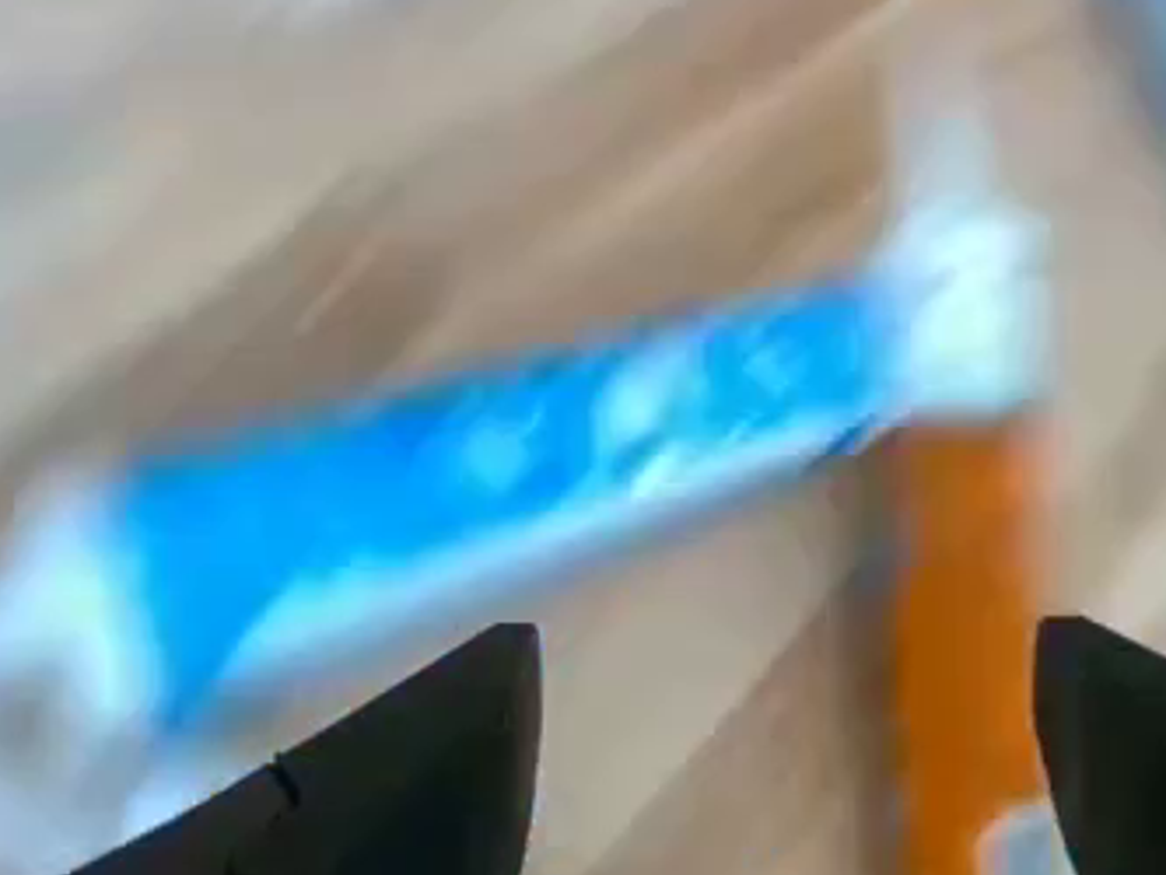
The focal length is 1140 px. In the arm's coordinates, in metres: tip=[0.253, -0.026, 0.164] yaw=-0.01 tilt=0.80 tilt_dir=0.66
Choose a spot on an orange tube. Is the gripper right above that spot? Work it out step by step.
Orange tube: at (971, 645)
Where the gripper would land: (304, 645)
Offset right in the picture ≈ 0.187 m
Offset up in the picture ≈ -0.004 m
Picture right, in the arm's axes = (cos(yaw), sin(yaw)) = (cos(-0.01), sin(-0.01)) = (1.000, -0.010)
Picture up, in the arm's axes = (-sin(yaw), cos(yaw)) = (0.010, 1.000)
Move = offset right · picture right + offset up · picture up = 0.187 · (1.000, -0.010) + (-0.004) · (0.010, 1.000) = (0.187, -0.006) m
Target = tip + move = (0.253, -0.026) + (0.187, -0.006) = (0.440, -0.032) m
Length of the move = √(0.187² + (-0.006)²) = 0.187 m
Lined up (within 0.02 m)? 0.187 ≥ 0.02, so no
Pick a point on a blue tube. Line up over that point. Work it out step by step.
Blue tube: at (512, 488)
Where the gripper would land: (304, 645)
Offset right in the picture ≈ 0.039 m
Offset up in the picture ≈ 0.031 m
Picture right, in the arm's axes = (cos(yaw), sin(yaw)) = (cos(-0.01), sin(-0.01)) = (1.000, -0.010)
Picture up, in the arm's axes = (-sin(yaw), cos(yaw)) = (0.010, 1.000)
Move = offset right · picture right + offset up · picture up = 0.039 · (1.000, -0.010) + 0.031 · (0.010, 1.000) = (0.039, 0.031) m
Target = tip + move = (0.253, -0.026) + (0.039, 0.031) = (0.292, 0.005) m
Length of the move = √(0.039² + 0.031²) = 0.050 m
Lined up before the move (within 0.02 m)? 0.050 ≥ 0.02, so no
